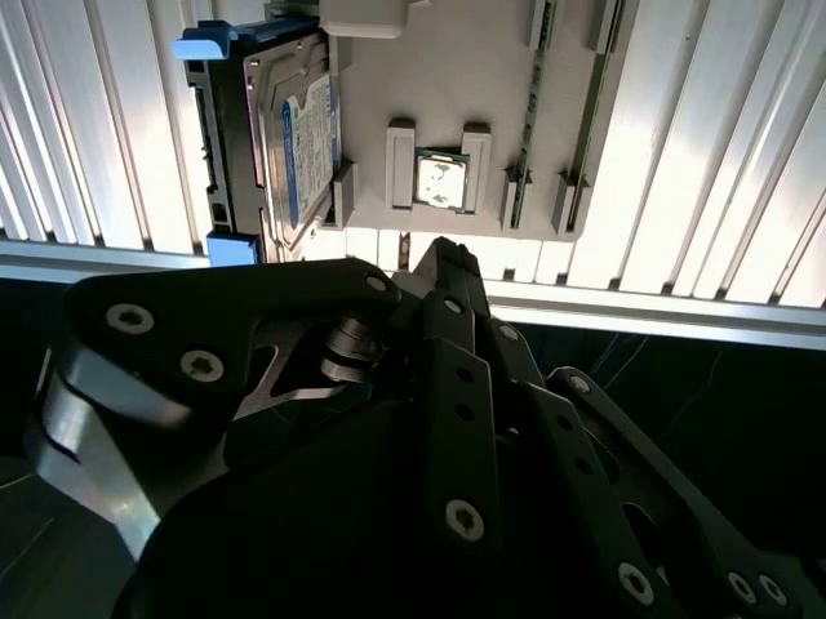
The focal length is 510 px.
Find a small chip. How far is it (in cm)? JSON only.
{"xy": [439, 178], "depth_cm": 33.3}
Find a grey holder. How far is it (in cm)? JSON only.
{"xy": [426, 78], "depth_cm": 30.8}
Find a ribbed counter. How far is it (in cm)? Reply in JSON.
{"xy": [723, 155], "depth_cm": 32.5}
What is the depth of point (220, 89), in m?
0.179
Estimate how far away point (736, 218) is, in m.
0.347
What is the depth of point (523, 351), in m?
0.120
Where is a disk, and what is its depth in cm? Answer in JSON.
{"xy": [278, 123], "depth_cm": 20.8}
